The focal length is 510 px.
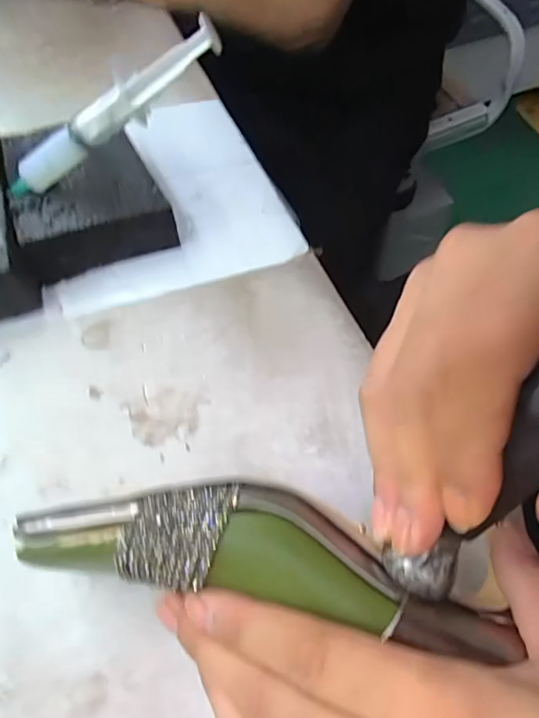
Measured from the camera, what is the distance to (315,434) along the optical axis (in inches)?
10.57

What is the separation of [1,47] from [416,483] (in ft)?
1.617

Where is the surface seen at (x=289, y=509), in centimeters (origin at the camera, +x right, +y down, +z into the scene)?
(0.7, 5.4, 17.2)

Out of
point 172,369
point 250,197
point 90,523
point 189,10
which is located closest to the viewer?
point 90,523

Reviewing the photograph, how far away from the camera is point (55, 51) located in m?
0.469

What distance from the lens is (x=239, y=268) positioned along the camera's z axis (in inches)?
13.10

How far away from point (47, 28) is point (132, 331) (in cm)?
31.2

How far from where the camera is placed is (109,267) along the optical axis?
33.6cm

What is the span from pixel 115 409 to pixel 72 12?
378 mm

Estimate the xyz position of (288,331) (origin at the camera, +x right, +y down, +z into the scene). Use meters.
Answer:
(0.012, -0.014, 0.302)

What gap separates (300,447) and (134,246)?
16.4 centimetres

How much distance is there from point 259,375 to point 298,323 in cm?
4.2

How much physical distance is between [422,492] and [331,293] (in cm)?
18.8

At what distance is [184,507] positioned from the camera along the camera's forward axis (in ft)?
0.564

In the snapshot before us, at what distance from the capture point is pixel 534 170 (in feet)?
5.305

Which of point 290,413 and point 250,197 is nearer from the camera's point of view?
point 290,413

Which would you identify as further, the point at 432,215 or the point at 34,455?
the point at 432,215

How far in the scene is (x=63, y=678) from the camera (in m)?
0.208

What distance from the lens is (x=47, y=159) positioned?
31.4cm

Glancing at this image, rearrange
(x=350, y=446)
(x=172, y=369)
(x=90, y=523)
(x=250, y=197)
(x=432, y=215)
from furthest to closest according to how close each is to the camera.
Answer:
(x=432, y=215), (x=250, y=197), (x=172, y=369), (x=350, y=446), (x=90, y=523)

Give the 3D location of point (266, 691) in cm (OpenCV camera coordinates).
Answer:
(-0.1, 10.7, 14.7)

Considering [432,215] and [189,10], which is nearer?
[189,10]

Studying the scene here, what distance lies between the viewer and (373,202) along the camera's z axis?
802mm
